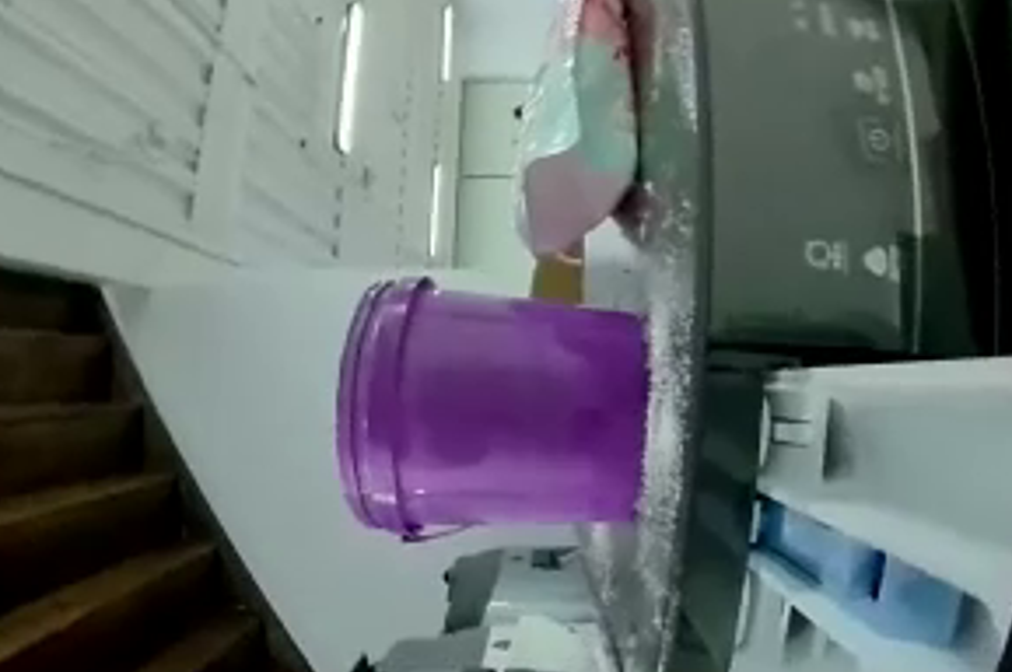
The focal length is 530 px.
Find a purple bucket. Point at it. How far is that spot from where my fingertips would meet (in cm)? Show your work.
Where the fingertips would meet: pixel (473, 666), depth: about 10.7 cm
Purple bucket: pixel (481, 411), depth: about 28.1 cm
Forward = object depth - fingertip depth = 28.1 - 10.7 = 17.4 cm
Right of the fingertips: about -0.6 cm
Down from the fingertips: about -5.7 cm
Total distance = sqrt(forward^2 + right^2 + down^2) = sqrt(17.4^2 + (-0.6)^2 + (-5.7)^2) = 18.3 cm
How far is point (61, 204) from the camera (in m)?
1.27
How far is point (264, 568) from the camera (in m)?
1.65
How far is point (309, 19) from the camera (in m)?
2.97
